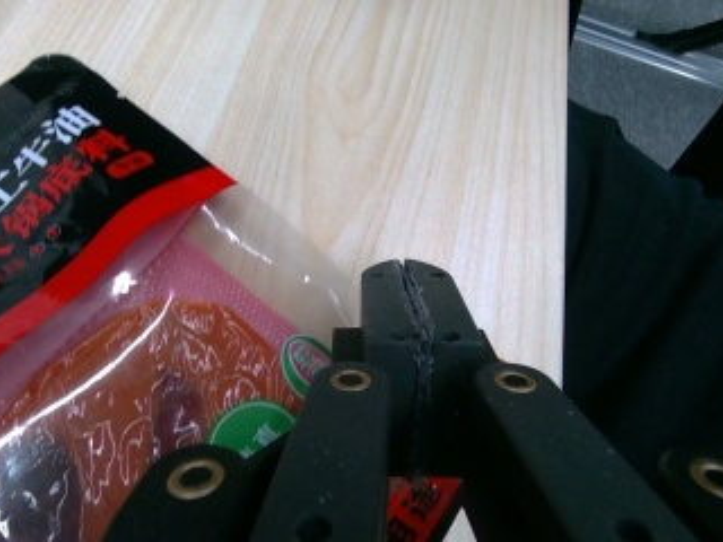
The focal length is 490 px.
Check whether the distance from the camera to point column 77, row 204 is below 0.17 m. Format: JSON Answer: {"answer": true}
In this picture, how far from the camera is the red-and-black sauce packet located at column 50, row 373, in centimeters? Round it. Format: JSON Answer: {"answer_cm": 10}
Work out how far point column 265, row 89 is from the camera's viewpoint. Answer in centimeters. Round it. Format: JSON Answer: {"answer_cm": 15}
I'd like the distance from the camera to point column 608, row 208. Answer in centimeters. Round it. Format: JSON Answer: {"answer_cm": 23}
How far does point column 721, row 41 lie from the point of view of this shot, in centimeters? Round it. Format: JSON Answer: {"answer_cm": 111}
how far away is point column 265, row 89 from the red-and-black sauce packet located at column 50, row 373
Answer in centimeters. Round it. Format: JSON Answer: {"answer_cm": 10}
